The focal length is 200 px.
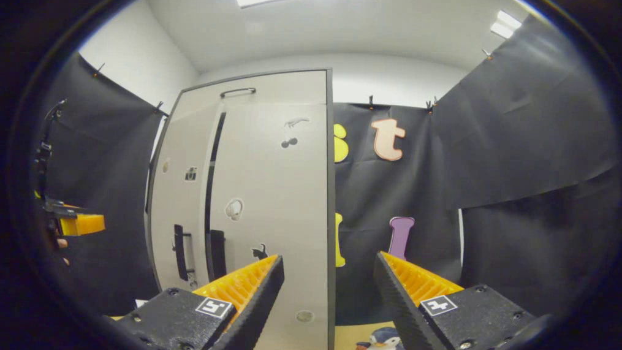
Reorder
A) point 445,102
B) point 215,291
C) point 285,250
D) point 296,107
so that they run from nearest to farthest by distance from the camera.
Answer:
point 215,291
point 285,250
point 296,107
point 445,102

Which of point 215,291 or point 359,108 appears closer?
point 215,291

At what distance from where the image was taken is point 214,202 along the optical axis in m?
0.41

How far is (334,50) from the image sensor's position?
1.71 metres

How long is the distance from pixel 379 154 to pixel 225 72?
6.568 feet

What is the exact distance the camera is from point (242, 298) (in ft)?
0.27

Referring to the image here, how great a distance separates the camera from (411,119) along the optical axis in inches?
41.44

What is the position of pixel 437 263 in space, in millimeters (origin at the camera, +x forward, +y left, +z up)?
(777, -667, -534)

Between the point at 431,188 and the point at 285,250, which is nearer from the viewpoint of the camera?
the point at 285,250

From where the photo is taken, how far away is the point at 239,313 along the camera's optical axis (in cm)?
6.6

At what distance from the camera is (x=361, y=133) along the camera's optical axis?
1.05 meters

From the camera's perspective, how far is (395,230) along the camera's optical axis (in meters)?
0.88

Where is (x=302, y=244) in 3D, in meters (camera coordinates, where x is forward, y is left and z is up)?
(0.374, 0.019, -0.160)

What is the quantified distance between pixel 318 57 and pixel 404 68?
89.1 centimetres

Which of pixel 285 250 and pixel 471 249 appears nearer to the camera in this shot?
pixel 285 250

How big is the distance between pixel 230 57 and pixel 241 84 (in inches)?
72.27

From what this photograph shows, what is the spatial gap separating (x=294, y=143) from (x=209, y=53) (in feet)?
7.12

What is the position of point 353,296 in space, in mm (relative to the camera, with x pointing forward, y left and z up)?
(806, -209, -714)

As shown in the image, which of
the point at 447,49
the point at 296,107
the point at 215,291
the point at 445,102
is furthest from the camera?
the point at 447,49

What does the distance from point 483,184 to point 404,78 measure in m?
1.39

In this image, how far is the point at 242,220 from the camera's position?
0.40 meters

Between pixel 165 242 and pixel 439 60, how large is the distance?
2.87 meters

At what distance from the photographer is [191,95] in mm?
534
